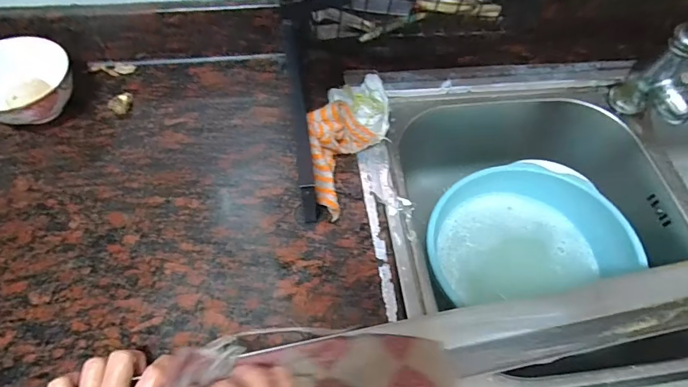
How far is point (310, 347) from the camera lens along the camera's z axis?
381mm

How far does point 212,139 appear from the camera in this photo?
527 mm

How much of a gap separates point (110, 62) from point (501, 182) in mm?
596

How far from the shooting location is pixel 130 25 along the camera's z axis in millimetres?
547

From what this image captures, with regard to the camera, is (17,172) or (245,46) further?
(245,46)

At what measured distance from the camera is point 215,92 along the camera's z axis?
568 millimetres

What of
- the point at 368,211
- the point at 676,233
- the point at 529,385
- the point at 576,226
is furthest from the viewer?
the point at 576,226

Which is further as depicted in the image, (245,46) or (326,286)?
(245,46)

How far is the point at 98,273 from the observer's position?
0.429m

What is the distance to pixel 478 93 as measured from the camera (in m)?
0.599

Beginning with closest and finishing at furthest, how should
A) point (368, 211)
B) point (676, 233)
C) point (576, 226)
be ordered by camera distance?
point (368, 211)
point (676, 233)
point (576, 226)

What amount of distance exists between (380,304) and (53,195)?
0.390m

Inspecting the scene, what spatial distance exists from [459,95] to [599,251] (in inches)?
11.83

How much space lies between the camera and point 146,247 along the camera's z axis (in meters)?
0.447

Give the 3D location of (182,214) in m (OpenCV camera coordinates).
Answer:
(-0.183, 0.024, 0.470)

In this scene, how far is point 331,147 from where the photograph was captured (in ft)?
1.576

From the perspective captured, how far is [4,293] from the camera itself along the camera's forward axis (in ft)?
1.359

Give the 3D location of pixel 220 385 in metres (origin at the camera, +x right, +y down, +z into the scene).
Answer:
(-0.101, 0.156, 0.337)

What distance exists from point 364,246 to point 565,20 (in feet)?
1.548

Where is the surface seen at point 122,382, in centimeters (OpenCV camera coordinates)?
(-18.3, 15.6, 34.3)

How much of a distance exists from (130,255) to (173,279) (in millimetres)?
57

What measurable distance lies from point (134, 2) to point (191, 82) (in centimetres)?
11.4

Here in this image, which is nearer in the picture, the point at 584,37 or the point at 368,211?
the point at 368,211
